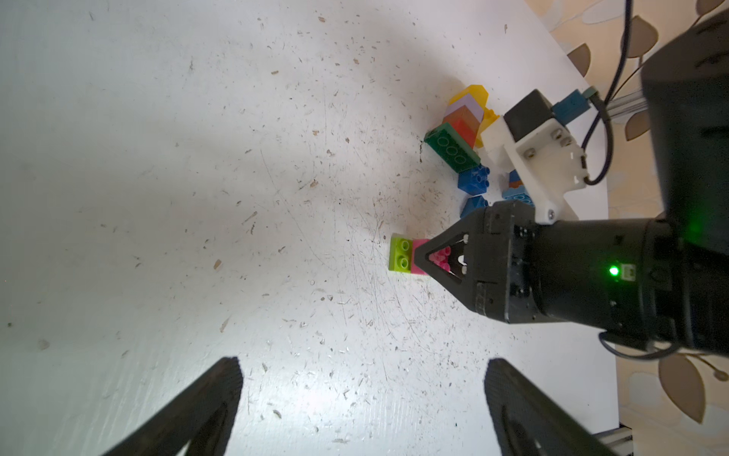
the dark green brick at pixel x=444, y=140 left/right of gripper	right
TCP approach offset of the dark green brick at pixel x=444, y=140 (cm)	23.8
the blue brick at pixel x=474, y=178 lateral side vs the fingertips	right
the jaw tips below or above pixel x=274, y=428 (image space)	above
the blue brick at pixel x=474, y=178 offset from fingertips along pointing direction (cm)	23.5
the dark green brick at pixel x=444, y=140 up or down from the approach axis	up
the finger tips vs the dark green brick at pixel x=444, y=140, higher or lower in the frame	lower
